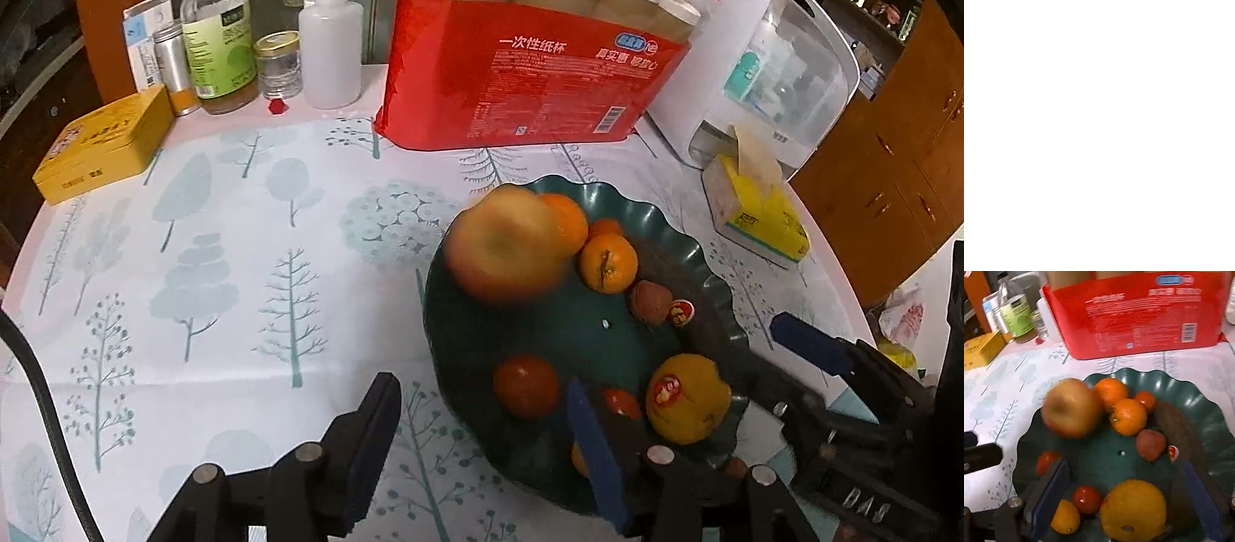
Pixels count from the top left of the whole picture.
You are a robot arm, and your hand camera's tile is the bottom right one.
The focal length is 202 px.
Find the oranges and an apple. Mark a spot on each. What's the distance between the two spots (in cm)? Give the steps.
Oranges: at (1128, 416), depth ≈ 20.7 cm
Apple: at (1072, 408), depth ≈ 20.3 cm
Offset in the image plane ≈ 5.8 cm
Depth offset = 20.7 − 20.3 = 0.4 cm
Straight-line distance = √(offset in the image plane² + depth offset²) = √(5.8² + 0.4²) = 5.8 cm
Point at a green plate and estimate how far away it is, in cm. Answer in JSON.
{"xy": [1211, 412], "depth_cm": 21.4}
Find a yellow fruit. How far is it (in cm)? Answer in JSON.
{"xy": [1136, 510], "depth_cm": 13.4}
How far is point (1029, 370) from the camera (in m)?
0.362
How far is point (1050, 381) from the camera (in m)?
0.326
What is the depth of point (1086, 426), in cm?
21.1
